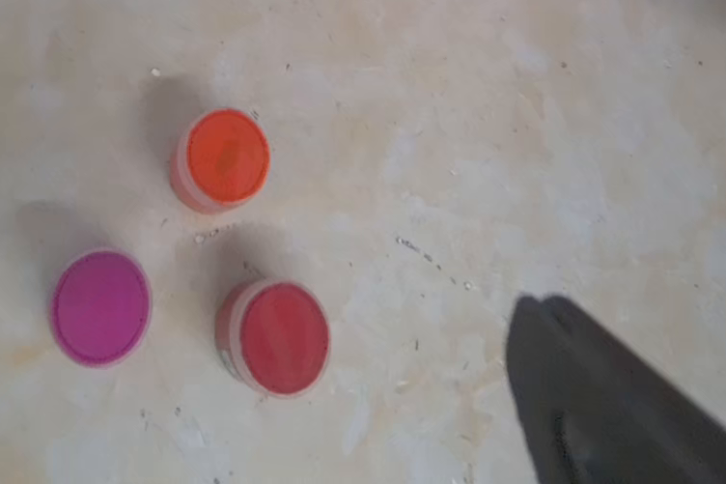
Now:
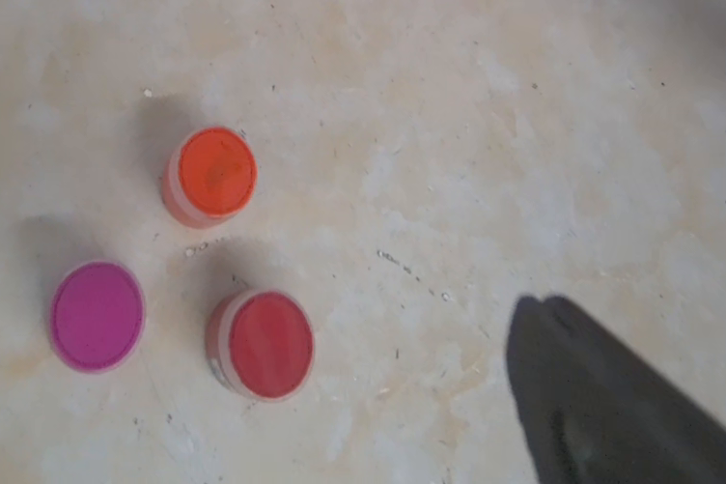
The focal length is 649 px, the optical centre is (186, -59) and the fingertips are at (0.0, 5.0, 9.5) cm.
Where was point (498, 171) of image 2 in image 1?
[524, 155]
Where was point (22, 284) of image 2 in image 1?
[24, 272]
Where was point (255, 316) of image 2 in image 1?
[268, 306]
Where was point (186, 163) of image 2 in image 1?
[195, 147]
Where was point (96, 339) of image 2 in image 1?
[100, 331]
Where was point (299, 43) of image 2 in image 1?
[315, 21]
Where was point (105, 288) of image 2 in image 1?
[110, 278]
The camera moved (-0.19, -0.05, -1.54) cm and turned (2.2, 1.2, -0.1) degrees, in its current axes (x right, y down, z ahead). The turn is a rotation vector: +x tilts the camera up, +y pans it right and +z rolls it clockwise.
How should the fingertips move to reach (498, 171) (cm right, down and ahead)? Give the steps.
Match in image 1: (524, 155)
Lens distortion: small, but non-square pixels can throw off triangulation
Depth ≈ 29.9 cm
Right of the camera ≈ 14.3 cm
Down from the camera ≈ 9.9 cm
From the fingertips = (right, down, depth) - fingertips = (14.3, 9.9, 29.9) - (0.0, 5.0, 9.5) = (14.3, 4.9, 20.4) cm
Between the fingers? no
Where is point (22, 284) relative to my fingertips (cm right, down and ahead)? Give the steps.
Match in image 1: (24, 272)
Lens distortion: small
Corrected for the turn = (24, 272) rotated by (-2.2, -1.2, 0.1) degrees = (5, 306)
Disparity in y = 306 - 284 = 22 px
Pixels from centre = 306 - (-59) = 365 px
Depth = (focal length · move down - pixels from centre · move ahead) / disparity = (649 · (-0.05) - 365 · (-1.54)) / 22 = (-32.45 - (-562.1)) / 22 = 529.65 / 22 = 24.1 cm
Right of the camera ≈ -6.1 cm
Down from the camera ≈ 11.9 cm
From the fingertips = (right, down, depth) - fingertips = (-6.1, 11.9, 24.1) - (0.0, 5.0, 9.5) = (-6.1, 6.9, 14.6) cm
Between the fingers? no
